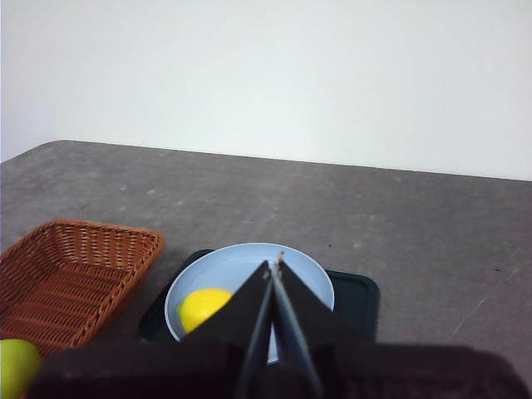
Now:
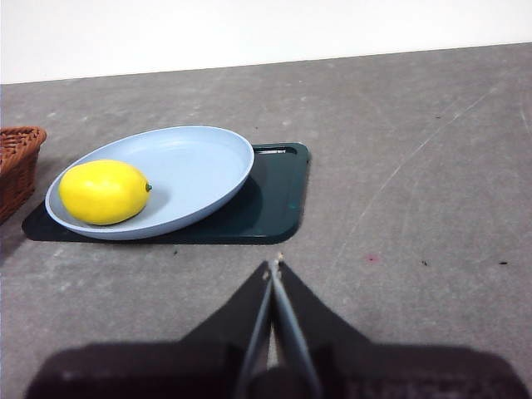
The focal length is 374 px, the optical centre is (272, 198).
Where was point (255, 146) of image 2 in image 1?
[331, 274]
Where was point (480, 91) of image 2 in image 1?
out of view
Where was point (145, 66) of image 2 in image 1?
[229, 149]
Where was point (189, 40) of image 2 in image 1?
[273, 135]
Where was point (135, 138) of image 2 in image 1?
[231, 249]
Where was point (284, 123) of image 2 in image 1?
[355, 245]
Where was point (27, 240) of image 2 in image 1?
[140, 339]
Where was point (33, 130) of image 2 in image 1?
[155, 237]
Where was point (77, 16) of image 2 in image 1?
[181, 102]
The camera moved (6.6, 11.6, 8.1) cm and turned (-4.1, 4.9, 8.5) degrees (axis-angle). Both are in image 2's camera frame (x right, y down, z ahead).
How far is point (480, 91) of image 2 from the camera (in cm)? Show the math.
Same point in image 1: out of view, so can't triangulate
Depth ≈ 50.7 cm
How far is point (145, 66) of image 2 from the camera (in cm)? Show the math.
Same point in image 1: (229, 149)
Lens distortion: small
Without the rotation = (229, 149) rotated by (4.1, -4.9, -8.5) degrees = (187, 130)
Shift in y = 130 − 66 = 64 px
Pixels from centre = 130 − 198 = -68 px
Depth = (focal length × move down − pixels from centre × move ahead) ÷ shift = (374 × 11.6 − (-68) × 8.1) ÷ 64 = (4338.4 − (-550.8)) ÷ 64 = 4889.2 ÷ 64 = 76.4 cm
